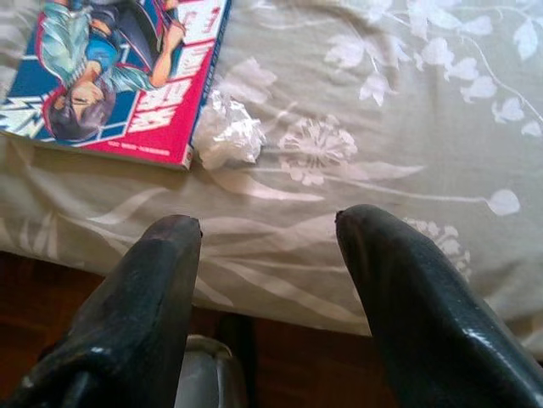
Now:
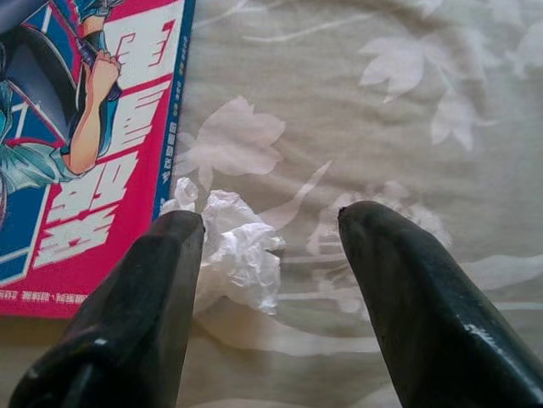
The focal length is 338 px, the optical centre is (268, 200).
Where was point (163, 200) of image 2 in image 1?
[202, 106]
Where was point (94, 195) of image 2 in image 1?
[164, 99]
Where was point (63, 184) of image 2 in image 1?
[147, 91]
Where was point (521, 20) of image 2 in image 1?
[426, 36]
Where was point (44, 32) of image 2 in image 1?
[142, 5]
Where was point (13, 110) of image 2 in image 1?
[121, 47]
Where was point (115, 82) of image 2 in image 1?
[181, 39]
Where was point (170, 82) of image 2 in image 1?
[213, 43]
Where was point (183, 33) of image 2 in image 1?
[224, 16]
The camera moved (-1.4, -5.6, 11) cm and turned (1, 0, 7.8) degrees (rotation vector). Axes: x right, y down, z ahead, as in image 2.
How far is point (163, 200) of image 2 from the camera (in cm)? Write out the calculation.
Match in image 1: (202, 106)
Lens distortion: small
Corrected for the turn = (202, 106) rotated by (-1, 0, -7.8) degrees = (191, 122)
Disparity in y = 122 - 200 = -78 px
Pixels from centre = 122 - 200 = -78 px
Depth = (focal length × move down - pixels from centre × move ahead) / disparity = (338 × (-5.6) - (-78) × 11) / (-78) = (-1892.8 - (-858)) / (-78) = -1034.8 / (-78) = 13.3 cm
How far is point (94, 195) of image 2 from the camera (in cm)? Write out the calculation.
Match in image 1: (164, 99)
Lens distortion: small
Corrected for the turn = (164, 99) rotated by (-1, 0, -7.8) degrees = (152, 120)
Disparity in y = 120 - 195 = -75 px
Pixels from centre = 120 - 200 = -80 px
Depth = (focal length × move down - pixels from centre × move ahead) / disparity = (338 × (-5.6) - (-80) × 11) / (-75) = (-1892.8 - (-880)) / (-75) = -1012.8 / (-75) = 13.5 cm
